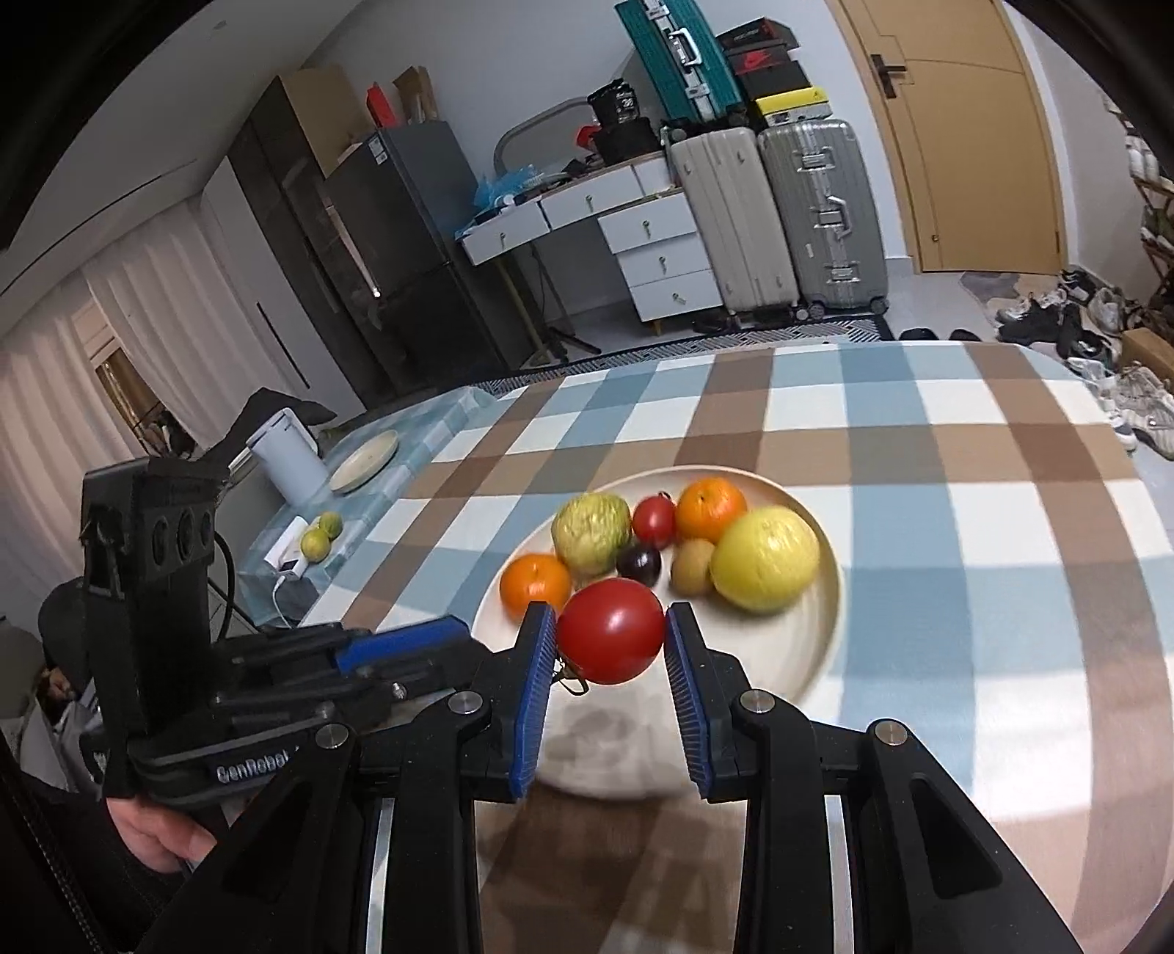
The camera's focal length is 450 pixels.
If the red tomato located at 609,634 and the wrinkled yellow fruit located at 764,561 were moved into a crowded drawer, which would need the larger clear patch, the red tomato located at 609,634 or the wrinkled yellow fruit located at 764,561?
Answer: The wrinkled yellow fruit
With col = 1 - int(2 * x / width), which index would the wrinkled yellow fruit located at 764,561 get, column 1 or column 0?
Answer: Column 0
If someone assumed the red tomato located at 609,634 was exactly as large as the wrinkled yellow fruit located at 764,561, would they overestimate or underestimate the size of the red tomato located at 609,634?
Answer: Overestimate
